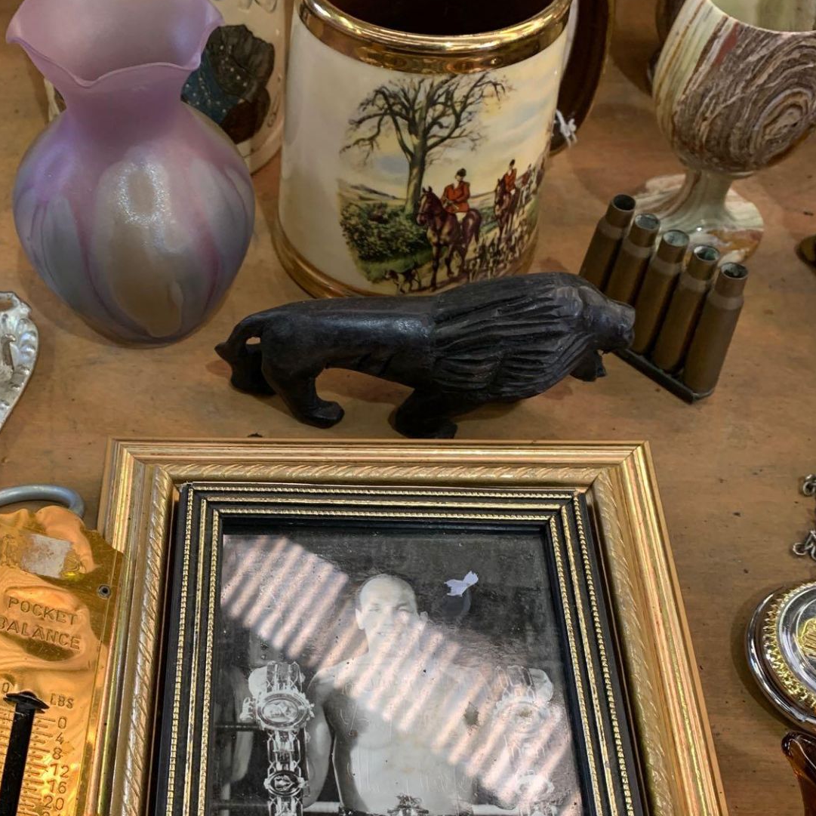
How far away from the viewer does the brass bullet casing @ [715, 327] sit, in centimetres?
about 60.2 centimetres
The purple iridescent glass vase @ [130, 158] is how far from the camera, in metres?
about 0.573 metres
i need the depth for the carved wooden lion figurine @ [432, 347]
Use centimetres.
about 56.7 centimetres
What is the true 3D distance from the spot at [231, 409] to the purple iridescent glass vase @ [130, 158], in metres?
about 0.103 metres
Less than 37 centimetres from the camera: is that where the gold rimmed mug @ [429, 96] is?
no
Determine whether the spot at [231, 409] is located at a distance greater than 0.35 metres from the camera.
yes
